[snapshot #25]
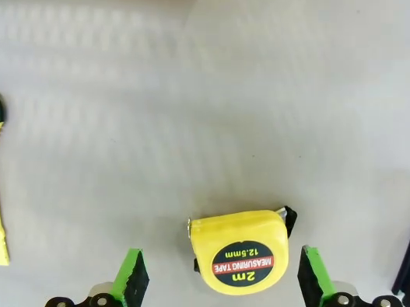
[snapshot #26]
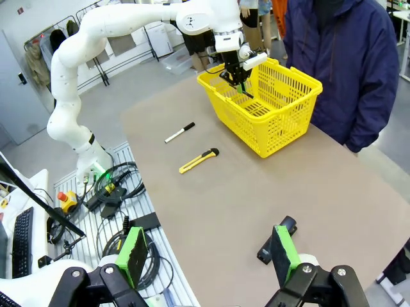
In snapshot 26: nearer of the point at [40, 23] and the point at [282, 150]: the point at [282, 150]
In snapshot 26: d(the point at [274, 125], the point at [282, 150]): 127 mm
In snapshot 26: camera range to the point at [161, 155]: 890 mm
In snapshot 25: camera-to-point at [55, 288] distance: 218 mm
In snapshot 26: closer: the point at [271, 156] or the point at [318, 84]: the point at [318, 84]
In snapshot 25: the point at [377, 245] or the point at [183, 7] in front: the point at [183, 7]
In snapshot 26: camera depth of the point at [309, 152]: 636 mm
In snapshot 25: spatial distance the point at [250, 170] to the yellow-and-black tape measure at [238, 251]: 48 mm
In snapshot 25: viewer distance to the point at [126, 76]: 157 mm
